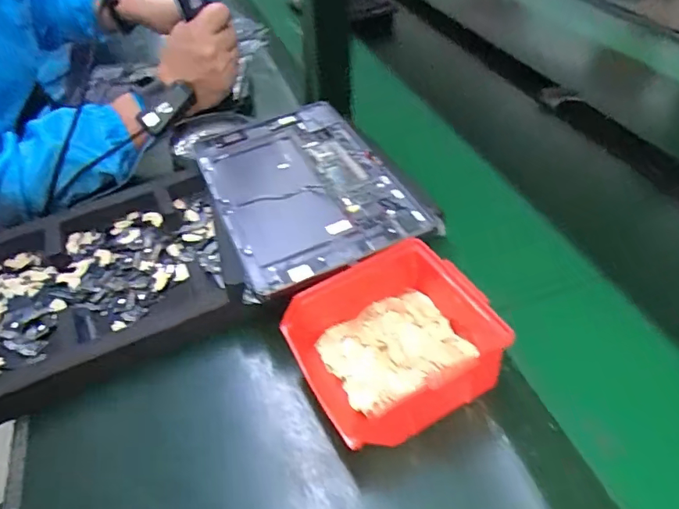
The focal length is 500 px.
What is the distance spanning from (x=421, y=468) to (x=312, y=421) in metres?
0.085

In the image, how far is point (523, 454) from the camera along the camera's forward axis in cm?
35.1

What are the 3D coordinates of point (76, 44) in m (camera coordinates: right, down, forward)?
(-0.478, -0.381, 0.908)

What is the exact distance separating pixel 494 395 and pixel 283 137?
0.353 meters

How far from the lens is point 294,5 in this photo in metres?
1.089

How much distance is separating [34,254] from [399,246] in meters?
0.384

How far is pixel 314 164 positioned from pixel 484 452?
1.033 feet

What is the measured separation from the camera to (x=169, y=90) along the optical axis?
0.584 meters

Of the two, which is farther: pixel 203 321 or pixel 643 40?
pixel 643 40

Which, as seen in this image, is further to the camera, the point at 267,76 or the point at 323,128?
the point at 267,76

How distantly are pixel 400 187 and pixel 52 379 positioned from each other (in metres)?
0.347

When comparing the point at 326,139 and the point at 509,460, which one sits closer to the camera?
the point at 509,460

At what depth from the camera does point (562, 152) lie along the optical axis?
814mm

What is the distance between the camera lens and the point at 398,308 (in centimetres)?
42.4

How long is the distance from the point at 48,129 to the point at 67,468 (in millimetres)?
367

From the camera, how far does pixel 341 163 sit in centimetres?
51.8

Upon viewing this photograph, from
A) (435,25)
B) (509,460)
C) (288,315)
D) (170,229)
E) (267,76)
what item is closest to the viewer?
(509,460)

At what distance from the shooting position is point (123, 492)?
37.2cm

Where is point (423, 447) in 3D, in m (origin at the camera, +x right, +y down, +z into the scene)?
(0.061, 0.141, 0.365)

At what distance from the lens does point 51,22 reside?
917 mm

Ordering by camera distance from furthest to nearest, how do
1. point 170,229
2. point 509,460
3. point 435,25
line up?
point 435,25, point 170,229, point 509,460

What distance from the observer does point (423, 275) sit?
43.2 cm

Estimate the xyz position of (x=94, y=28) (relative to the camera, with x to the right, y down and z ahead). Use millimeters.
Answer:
(-437, -403, 892)
